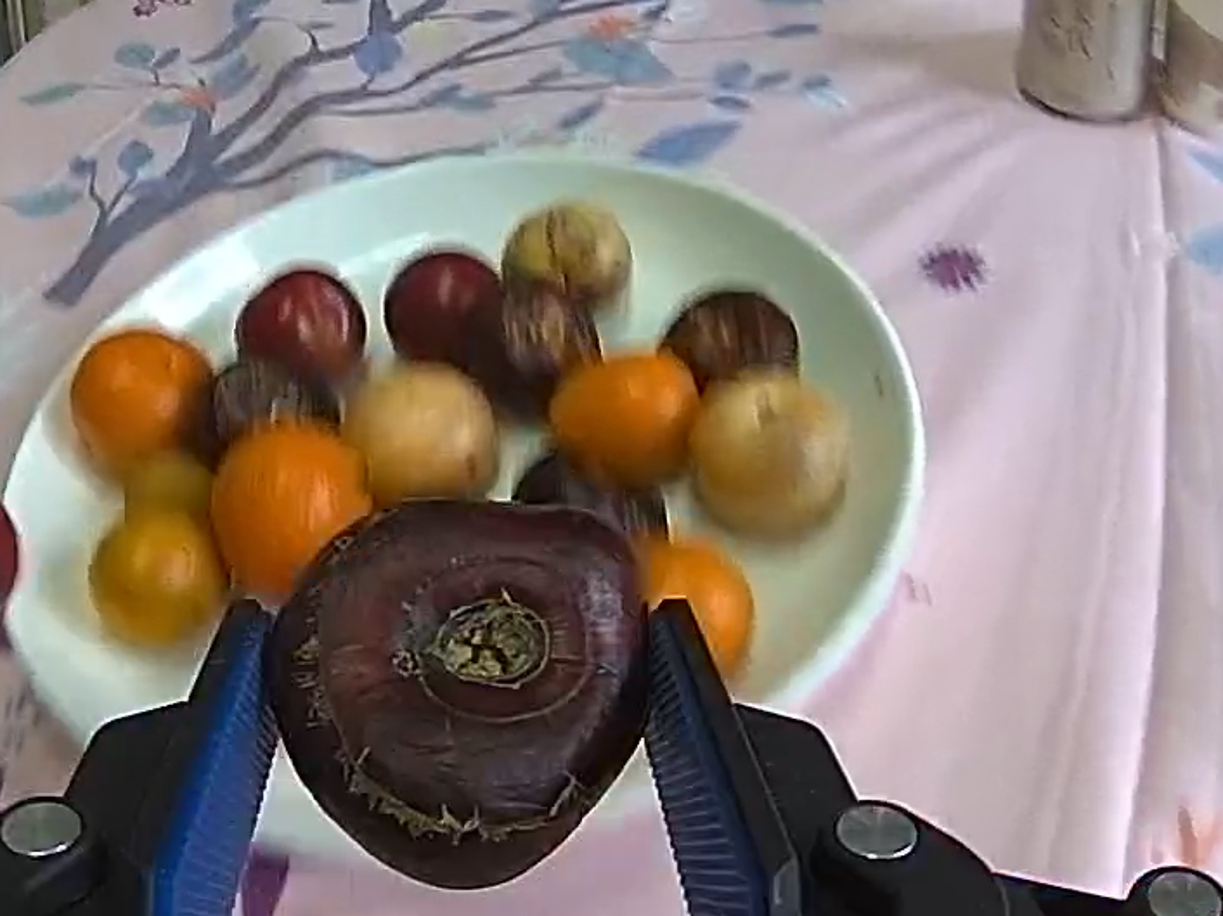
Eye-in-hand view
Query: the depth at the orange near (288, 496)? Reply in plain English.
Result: The orange near (288, 496) sits 26.0 centimeters from the camera.
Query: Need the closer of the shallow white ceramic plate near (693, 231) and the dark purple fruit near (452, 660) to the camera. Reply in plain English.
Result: When the shallow white ceramic plate near (693, 231) and the dark purple fruit near (452, 660) are compared by distance to the camera, the closer is the dark purple fruit.
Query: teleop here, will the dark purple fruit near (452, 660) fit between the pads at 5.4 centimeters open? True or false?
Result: true
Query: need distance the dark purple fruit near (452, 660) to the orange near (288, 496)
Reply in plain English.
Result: Between the dark purple fruit near (452, 660) and the orange near (288, 496), the distance is 16.0 centimeters.
